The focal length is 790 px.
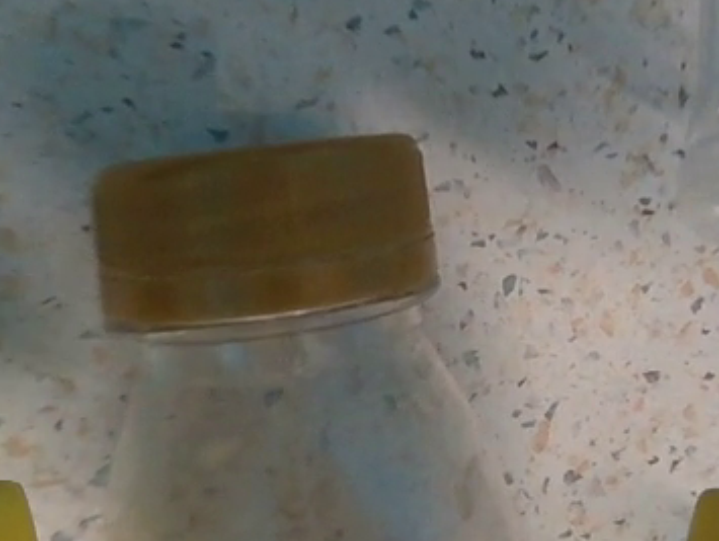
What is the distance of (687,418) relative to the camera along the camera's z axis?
15.1cm

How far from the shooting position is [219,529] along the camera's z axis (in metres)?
0.09

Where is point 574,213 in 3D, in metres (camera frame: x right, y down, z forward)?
(0.037, -0.010, 0.135)

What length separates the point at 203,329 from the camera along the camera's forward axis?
79 millimetres

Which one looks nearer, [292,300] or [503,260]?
[292,300]

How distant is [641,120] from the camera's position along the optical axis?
0.443 ft

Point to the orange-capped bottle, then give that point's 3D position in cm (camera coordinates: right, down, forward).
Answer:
(268,238), at (-0.9, -0.3, 7.7)

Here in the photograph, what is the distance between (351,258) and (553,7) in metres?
0.07

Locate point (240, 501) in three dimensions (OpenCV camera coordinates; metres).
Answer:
(-0.013, 0.025, 0.086)

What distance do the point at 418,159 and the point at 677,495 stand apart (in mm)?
102

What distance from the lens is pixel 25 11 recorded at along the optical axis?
0.10 m

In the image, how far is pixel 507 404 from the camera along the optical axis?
0.454 ft

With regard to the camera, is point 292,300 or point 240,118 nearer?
point 292,300

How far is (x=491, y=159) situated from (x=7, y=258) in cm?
7.5

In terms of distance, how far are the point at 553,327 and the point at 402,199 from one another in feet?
0.21

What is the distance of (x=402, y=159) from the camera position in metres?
0.09

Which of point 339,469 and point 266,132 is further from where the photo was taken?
point 266,132

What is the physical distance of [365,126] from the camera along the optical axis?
120 millimetres
